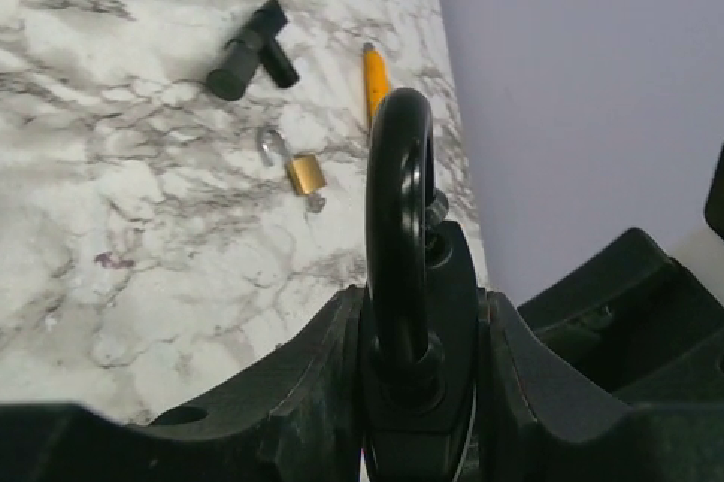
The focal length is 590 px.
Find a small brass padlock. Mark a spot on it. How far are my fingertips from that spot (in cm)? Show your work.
Where the fingertips would meet: at (423, 305), depth: about 14.9 cm
Small brass padlock: at (303, 170), depth: about 51.1 cm
Ahead = object depth - fingertip depth = 51.1 - 14.9 = 36.2 cm
Right of the fingertips: about -12.1 cm
Down from the fingertips: about -7.1 cm
Distance = sqrt(ahead^2 + right^2 + down^2) = sqrt(36.2^2 + (-12.1)^2 + (-7.1)^2) = 38.8 cm
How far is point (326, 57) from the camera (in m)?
0.598
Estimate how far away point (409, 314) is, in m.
0.103
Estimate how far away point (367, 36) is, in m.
0.688
